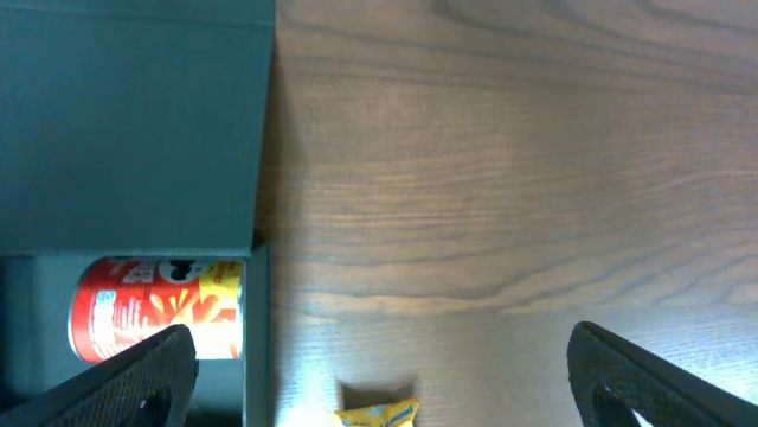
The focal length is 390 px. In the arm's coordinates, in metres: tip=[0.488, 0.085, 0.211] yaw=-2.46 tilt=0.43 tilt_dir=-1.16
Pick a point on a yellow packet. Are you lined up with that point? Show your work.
Yellow packet: at (406, 407)
Where the gripper would land: (343, 249)
Gap right in the picture ≈ 0.052 m
Gap up in the picture ≈ -0.127 m
Picture right, in the arm's axes = (cos(yaw), sin(yaw)) = (cos(-2.46), sin(-2.46)) = (-0.777, -0.630)
Picture up, in the arm's axes = (-sin(yaw), cos(yaw)) = (0.630, -0.777)
Move = gap right · picture right + gap up · picture up = 0.052 · (-0.777, -0.630) + (-0.127) · (0.630, -0.777) = (-0.120, 0.066) m
New position = tip + move = (0.488, 0.085) + (-0.120, 0.066) = (0.368, 0.151) m
Distance to move = √((-0.120)² + 0.066²) = 0.137 m
Lined up (within 0.02 m)? 0.137 ≥ 0.02, so no
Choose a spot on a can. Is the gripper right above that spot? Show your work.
Can: at (140, 295)
Where the gripper would land: (343, 249)
Gap right in the picture ≈ -0.126 m
Gap up in the picture ≈ -0.020 m
Picture right, in the arm's axes = (cos(yaw), sin(yaw)) = (cos(-2.46), sin(-2.46)) = (-0.777, -0.630)
Picture up, in the arm's axes = (-sin(yaw), cos(yaw)) = (0.630, -0.777)
Move = gap right · picture right + gap up · picture up = -0.126 · (-0.777, -0.630) + (-0.020) · (0.630, -0.777) = (0.085, 0.095) m
New position = tip + move = (0.488, 0.085) + (0.085, 0.095) = (0.573, 0.180) m
Distance to move = √(0.085² + 0.095²) = 0.127 m
Lined up (within 0.02 m)? 0.127 ≥ 0.02, so no
